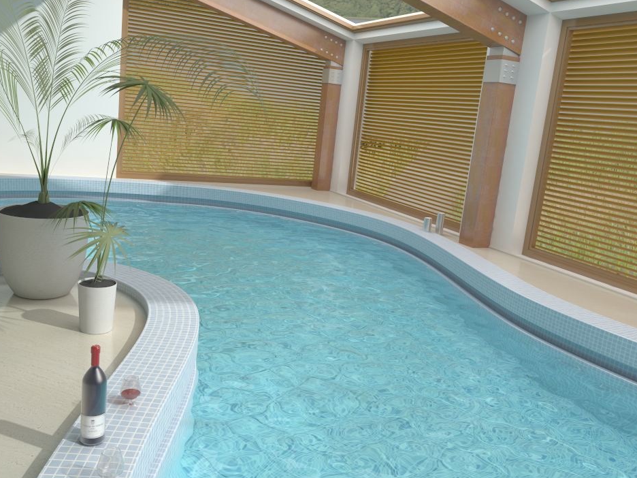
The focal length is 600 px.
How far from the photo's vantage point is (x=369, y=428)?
3.66 metres

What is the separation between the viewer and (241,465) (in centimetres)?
314

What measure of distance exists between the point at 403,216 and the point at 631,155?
3.97 meters

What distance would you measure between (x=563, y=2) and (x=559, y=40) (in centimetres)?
49

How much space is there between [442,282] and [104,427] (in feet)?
17.3

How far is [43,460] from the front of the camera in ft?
8.44

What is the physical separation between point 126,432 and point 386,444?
4.96ft

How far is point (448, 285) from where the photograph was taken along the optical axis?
7.15m

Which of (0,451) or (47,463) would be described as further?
(0,451)

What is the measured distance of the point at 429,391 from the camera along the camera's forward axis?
4257 mm

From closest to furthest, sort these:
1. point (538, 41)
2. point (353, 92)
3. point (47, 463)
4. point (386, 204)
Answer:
point (47, 463) < point (538, 41) < point (386, 204) < point (353, 92)

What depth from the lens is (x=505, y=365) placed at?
490 centimetres

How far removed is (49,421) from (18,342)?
1033 millimetres

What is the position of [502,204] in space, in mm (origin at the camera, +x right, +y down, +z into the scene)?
(2467, -461, 8138)

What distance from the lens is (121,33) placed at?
34.8 ft

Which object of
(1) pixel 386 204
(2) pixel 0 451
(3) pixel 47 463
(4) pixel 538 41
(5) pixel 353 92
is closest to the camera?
(3) pixel 47 463

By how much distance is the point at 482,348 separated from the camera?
17.1 ft

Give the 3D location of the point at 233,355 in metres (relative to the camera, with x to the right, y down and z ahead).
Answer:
(-0.63, 0.87, 4.50)

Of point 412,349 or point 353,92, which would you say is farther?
point 353,92

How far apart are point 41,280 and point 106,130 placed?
23.4 feet

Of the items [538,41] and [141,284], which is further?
[538,41]

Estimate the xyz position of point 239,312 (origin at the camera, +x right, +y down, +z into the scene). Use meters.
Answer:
(-0.72, 0.67, 5.44)

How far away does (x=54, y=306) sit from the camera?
437cm
